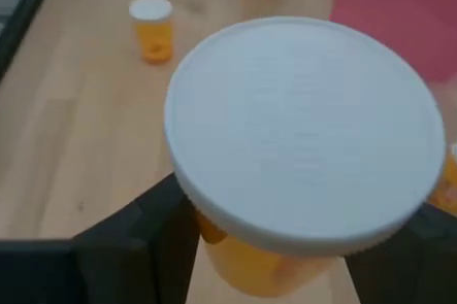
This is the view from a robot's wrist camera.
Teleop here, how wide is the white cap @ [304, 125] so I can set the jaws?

Somewhere near 2 inches.

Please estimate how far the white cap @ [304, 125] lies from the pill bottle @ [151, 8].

Best guess: 14 inches.

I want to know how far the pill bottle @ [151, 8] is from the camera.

Depth: 14 inches.

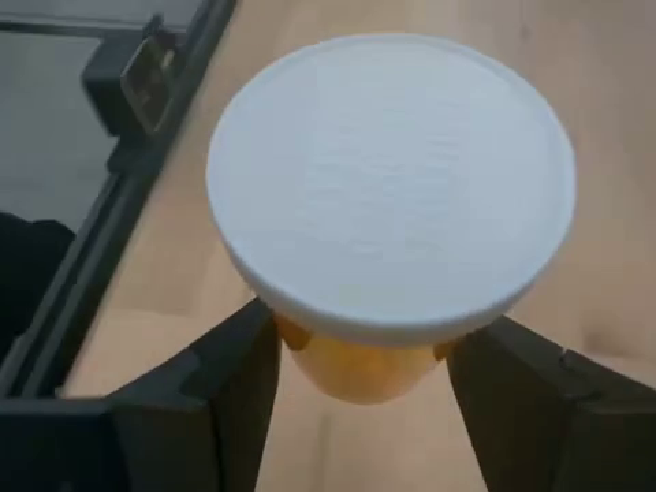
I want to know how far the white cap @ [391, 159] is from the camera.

Depth: 2 inches.

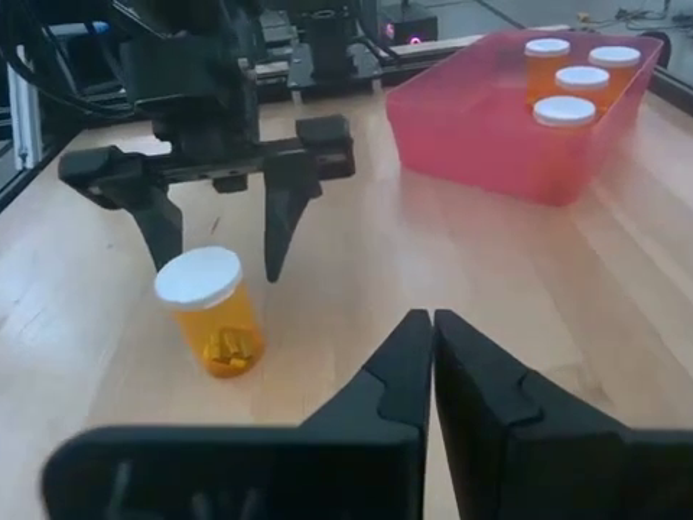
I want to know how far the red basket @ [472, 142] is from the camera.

Depth: 15 inches.

